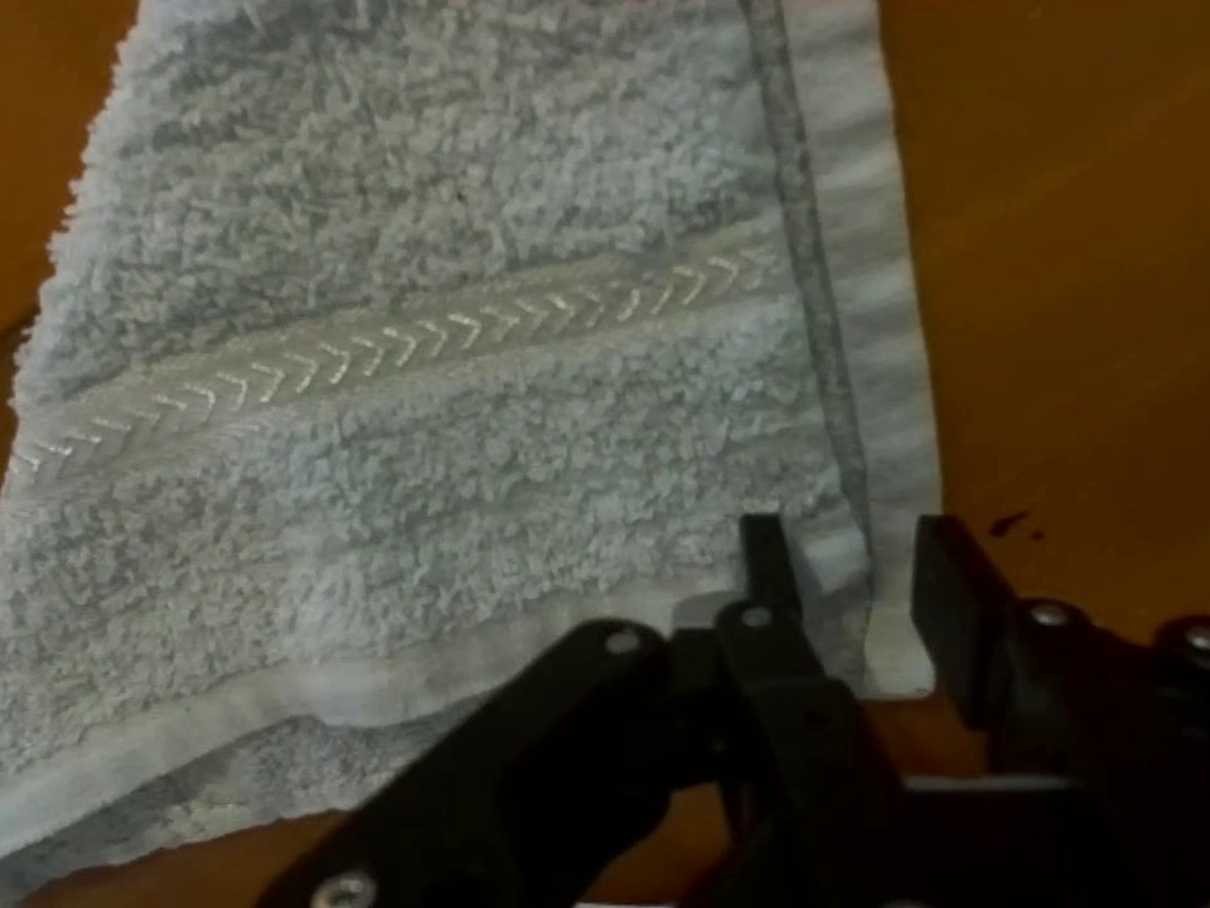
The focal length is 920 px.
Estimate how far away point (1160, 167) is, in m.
0.158
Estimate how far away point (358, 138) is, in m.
0.145
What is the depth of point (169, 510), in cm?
16.7
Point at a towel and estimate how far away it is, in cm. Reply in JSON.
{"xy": [407, 226], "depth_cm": 15.0}
